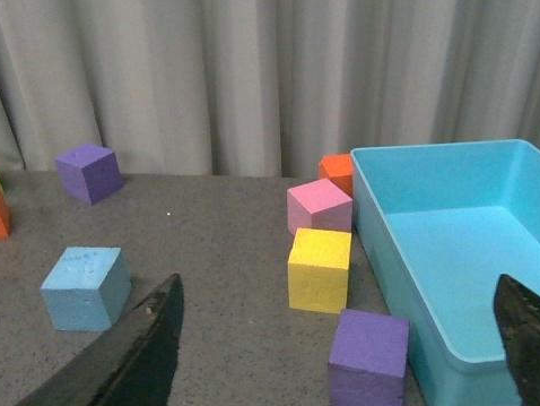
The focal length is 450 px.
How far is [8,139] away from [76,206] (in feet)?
0.630

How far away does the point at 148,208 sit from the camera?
64.8 cm

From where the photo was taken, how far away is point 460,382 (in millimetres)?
309

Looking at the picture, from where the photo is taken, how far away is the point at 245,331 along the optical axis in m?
0.449

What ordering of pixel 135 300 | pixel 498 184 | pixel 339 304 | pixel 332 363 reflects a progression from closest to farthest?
pixel 332 363 → pixel 339 304 → pixel 135 300 → pixel 498 184

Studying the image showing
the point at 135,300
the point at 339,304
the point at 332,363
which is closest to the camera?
the point at 332,363

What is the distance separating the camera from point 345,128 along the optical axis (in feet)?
2.267

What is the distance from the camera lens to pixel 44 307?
0.492m

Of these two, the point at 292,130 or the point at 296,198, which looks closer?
the point at 296,198

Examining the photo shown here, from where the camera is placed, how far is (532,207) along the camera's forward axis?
1.829 feet

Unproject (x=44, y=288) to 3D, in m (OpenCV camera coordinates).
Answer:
(-0.208, 0.079, 0.429)

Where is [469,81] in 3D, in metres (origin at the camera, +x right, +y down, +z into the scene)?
(0.308, -0.187, 0.672)

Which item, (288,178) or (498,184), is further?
(288,178)

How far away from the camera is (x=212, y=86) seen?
68.6 cm

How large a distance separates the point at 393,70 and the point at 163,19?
34.1cm

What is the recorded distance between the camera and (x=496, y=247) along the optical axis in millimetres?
544

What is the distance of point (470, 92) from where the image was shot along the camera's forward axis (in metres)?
0.679

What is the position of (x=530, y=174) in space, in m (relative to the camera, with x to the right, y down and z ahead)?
(0.335, -0.036, 0.558)

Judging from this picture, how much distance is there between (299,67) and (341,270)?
36.5 cm

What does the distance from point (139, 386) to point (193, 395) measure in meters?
0.343

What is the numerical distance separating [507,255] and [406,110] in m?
0.264

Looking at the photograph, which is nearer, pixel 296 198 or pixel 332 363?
pixel 332 363

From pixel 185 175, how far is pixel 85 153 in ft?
0.495
